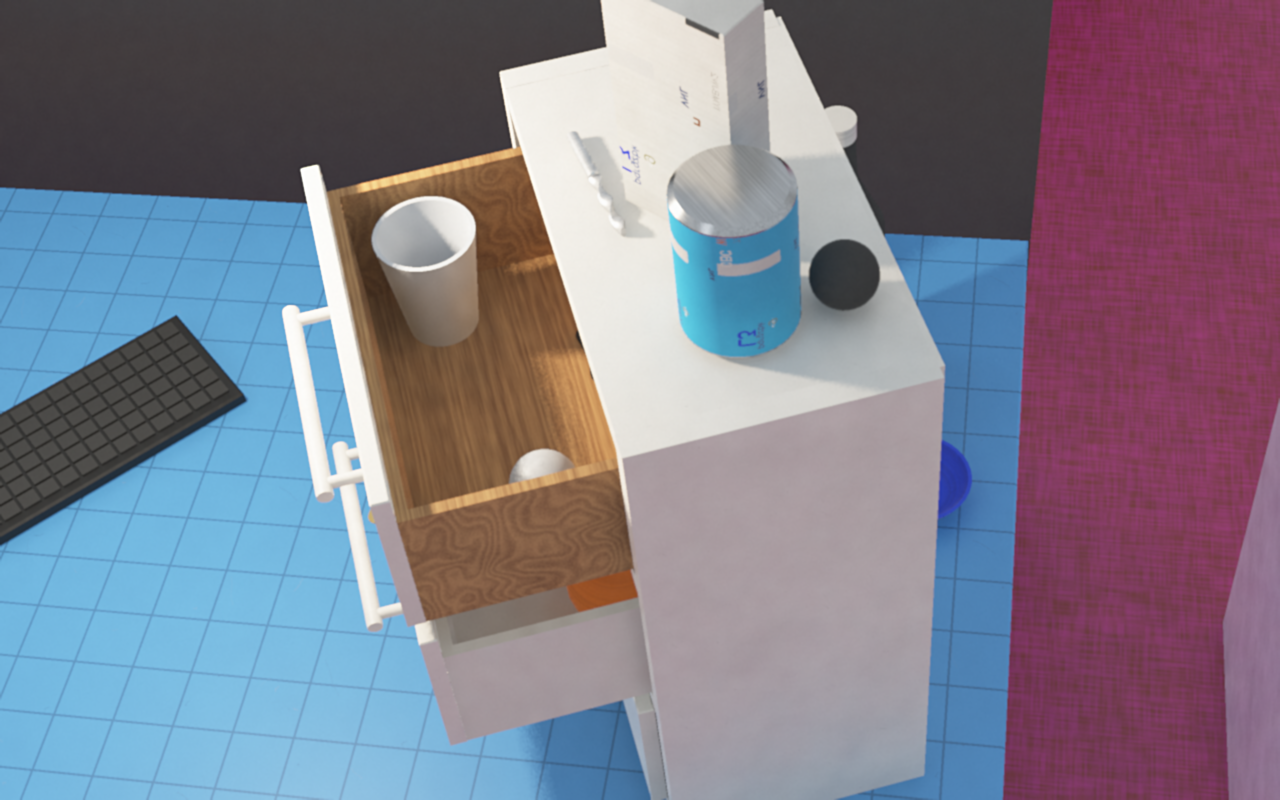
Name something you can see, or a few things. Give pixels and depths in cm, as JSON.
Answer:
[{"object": "cup", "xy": [435, 289], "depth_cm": 134.9}, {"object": "ball", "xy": [844, 274], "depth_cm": 116.5}]

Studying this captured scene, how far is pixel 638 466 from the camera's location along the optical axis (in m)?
1.148

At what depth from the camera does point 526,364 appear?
1.387 metres

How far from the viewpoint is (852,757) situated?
1466 mm

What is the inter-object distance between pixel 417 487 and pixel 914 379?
357mm

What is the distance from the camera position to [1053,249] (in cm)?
270.1

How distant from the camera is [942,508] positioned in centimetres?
166.4

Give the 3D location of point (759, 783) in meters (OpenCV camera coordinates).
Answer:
(0.088, 0.281, 1.460)

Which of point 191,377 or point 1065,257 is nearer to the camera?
point 191,377

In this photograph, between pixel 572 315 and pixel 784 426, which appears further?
pixel 572 315

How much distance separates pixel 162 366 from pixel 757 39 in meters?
0.882

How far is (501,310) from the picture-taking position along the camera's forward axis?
1.422 meters

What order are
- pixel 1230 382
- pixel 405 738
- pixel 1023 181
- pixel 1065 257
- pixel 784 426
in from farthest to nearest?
pixel 1065 257
pixel 1230 382
pixel 1023 181
pixel 405 738
pixel 784 426

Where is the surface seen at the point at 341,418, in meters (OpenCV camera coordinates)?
(-0.269, 0.017, 1.793)

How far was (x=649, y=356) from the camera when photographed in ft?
3.894

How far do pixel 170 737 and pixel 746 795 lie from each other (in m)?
0.471

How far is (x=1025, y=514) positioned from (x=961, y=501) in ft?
2.642

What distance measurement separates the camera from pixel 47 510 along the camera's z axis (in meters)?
1.739
